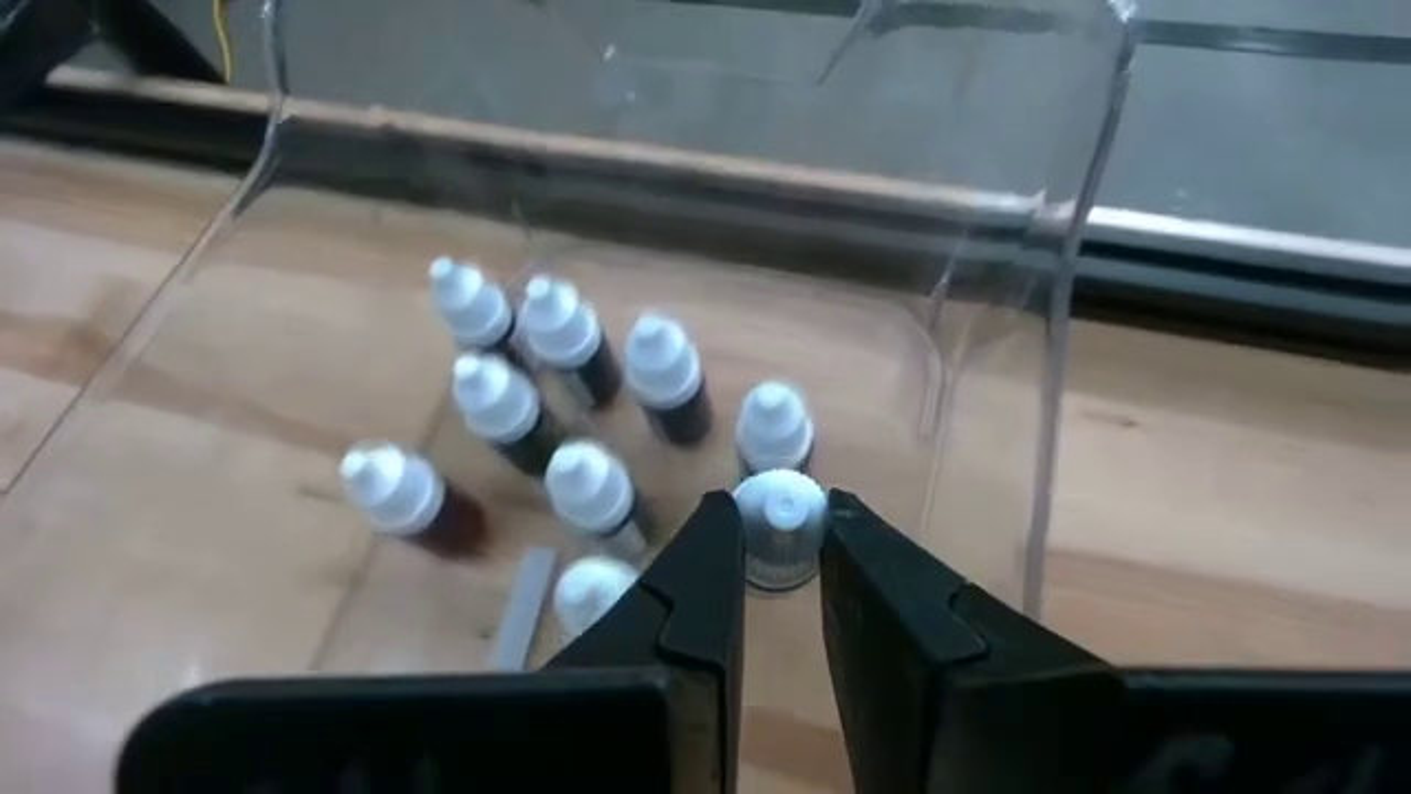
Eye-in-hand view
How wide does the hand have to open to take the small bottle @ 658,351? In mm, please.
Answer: About 18 mm.
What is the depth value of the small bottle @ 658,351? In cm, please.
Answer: About 16.9 cm.
